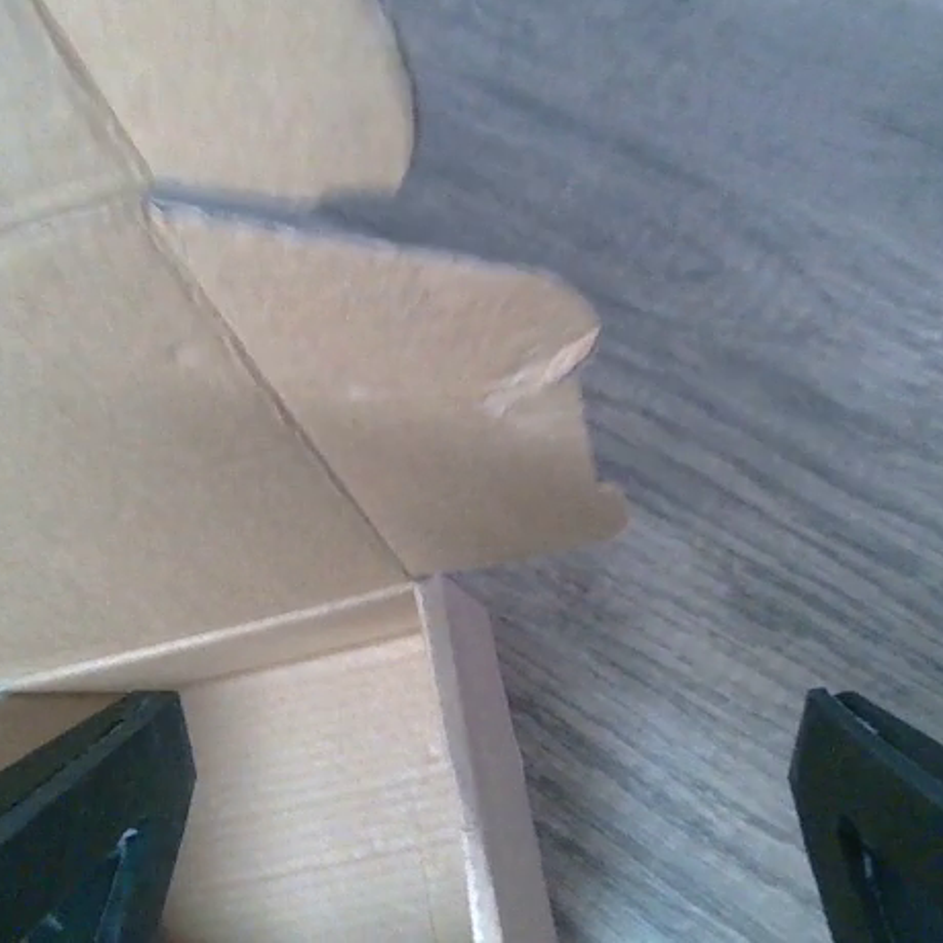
I need to line up with the box @ <158, 441>. How far sideways? [millimetres] Answer in a sentence.
It comes to 48 mm to the left.
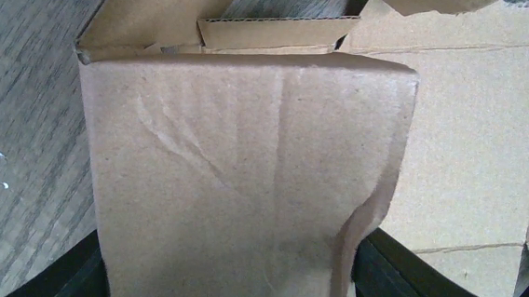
I need to line up with the box @ <190, 217>. How far sideways? [millimetres] Answer in a sentence.
It comes to 9 mm to the left.
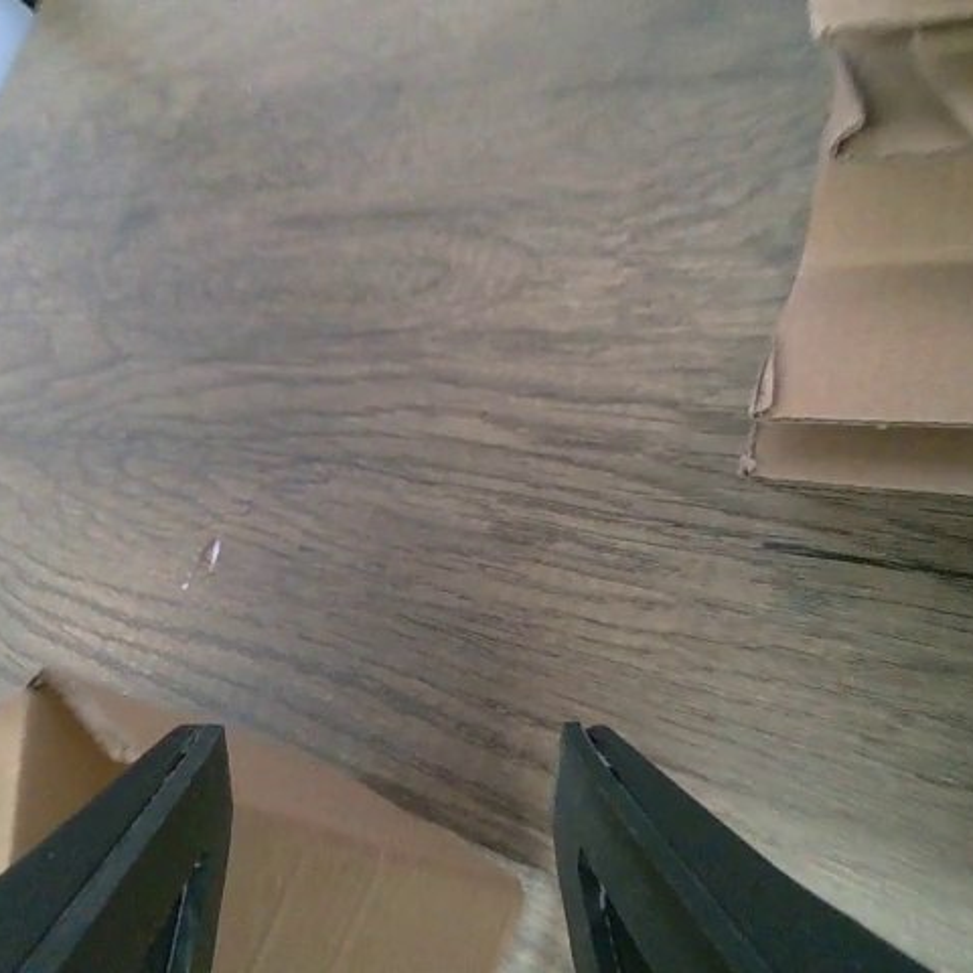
I need to line up with the box @ <339, 882>. How far sideways? [millimetres] Answer in a sentence.
It comes to 9 mm to the left.
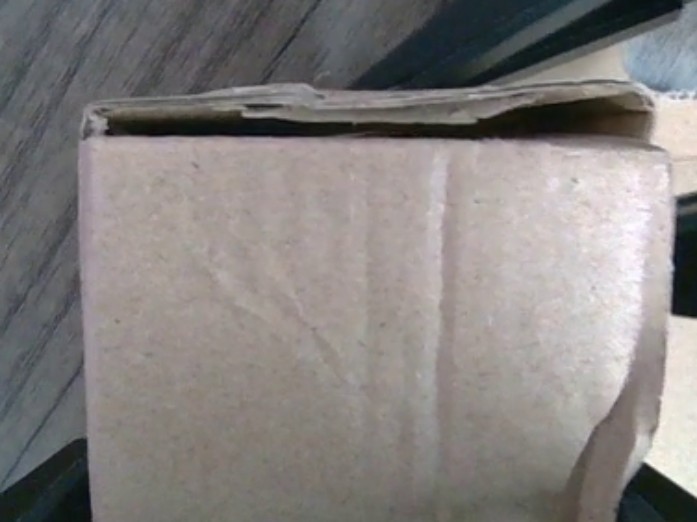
I need to line up with the box @ <375, 310>. How far sideways? [millimetres] Answer in a sentence.
It comes to 3 mm to the right.
